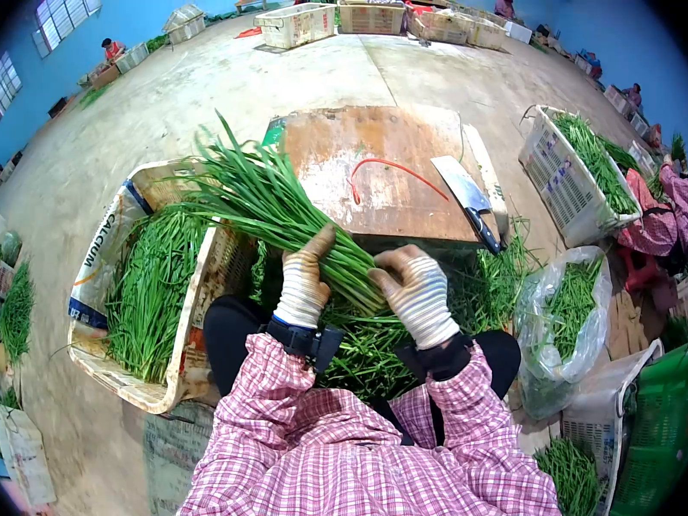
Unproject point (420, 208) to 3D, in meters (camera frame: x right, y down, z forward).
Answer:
(0.164, -0.106, 0.543)

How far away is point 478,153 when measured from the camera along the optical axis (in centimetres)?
64.5

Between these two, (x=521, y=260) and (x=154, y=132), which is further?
(x=154, y=132)

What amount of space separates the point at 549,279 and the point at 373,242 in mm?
603

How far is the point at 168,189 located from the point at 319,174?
0.63 m

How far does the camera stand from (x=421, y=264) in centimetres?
31.8

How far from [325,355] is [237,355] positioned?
18.3 cm

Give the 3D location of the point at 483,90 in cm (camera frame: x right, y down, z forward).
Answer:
(109.6, -130.7, 154.1)

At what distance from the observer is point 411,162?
23.74 inches

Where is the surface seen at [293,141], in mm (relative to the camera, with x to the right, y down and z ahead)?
(-128, -298, 620)

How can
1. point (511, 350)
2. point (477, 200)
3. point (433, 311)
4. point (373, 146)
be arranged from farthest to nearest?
point (373, 146), point (477, 200), point (511, 350), point (433, 311)

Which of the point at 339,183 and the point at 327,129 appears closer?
the point at 339,183

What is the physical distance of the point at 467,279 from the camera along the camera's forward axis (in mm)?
745

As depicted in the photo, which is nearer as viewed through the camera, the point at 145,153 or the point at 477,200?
the point at 477,200

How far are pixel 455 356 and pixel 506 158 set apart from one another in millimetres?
1383

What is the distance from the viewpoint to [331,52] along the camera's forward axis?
1.71m

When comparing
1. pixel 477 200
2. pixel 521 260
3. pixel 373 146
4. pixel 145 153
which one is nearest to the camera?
pixel 477 200

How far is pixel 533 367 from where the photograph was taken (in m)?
0.59

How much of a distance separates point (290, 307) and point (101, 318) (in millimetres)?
737

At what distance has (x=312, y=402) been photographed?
1.433ft

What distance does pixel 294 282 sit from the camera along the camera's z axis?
34.1cm

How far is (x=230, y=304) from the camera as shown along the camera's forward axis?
0.42 m

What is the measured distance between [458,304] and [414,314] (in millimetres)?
413
